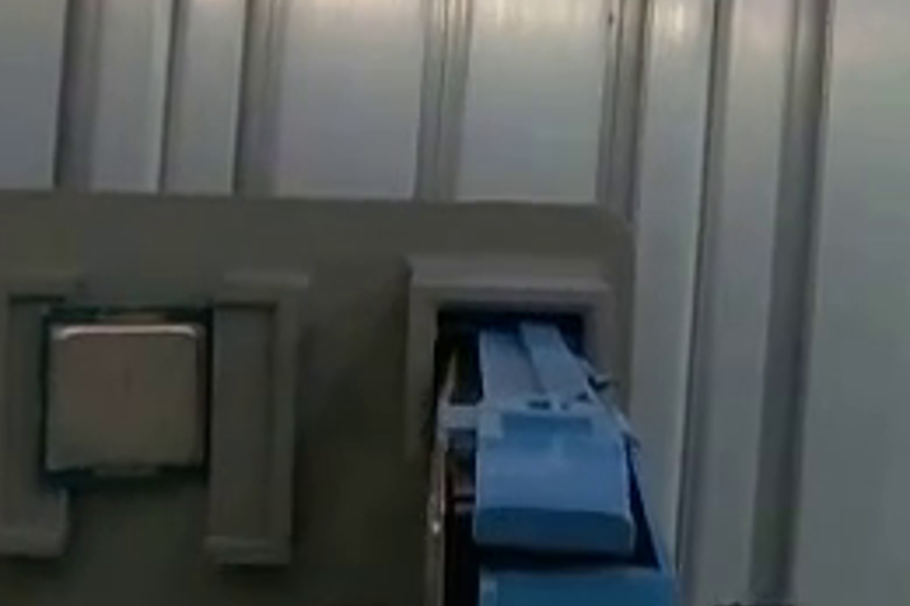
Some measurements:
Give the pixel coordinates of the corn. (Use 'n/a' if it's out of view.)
n/a

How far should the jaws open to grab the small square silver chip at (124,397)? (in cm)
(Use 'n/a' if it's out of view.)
3.3 centimeters

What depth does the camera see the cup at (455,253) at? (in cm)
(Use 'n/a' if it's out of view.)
n/a

